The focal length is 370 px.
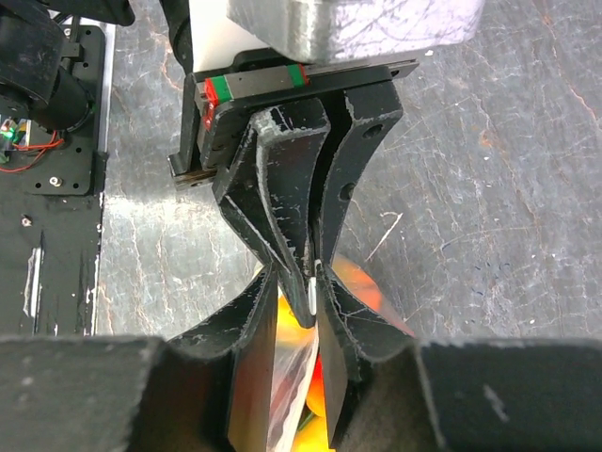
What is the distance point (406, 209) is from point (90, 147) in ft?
1.170

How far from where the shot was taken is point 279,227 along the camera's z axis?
0.467 feet

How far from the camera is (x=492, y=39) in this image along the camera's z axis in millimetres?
445

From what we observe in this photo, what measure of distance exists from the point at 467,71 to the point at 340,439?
47.0 centimetres

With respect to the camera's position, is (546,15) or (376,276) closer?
(376,276)

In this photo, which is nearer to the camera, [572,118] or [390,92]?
[390,92]

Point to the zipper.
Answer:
(310, 293)

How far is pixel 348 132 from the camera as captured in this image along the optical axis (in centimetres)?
11.5

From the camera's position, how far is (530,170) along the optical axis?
1.394 feet

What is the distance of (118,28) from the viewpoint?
0.429 meters

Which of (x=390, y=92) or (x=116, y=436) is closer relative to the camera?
(x=116, y=436)

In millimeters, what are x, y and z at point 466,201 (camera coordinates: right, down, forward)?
(189, -30, 417)

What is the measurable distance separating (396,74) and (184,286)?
0.329 meters

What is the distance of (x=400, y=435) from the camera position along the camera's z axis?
1.56 inches

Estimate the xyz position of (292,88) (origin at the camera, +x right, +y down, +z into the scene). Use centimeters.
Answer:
(-0.3, -4.0, 10.5)

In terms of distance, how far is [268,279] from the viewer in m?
0.124

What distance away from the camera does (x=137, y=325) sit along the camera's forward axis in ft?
1.270

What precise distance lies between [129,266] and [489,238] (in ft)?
1.313
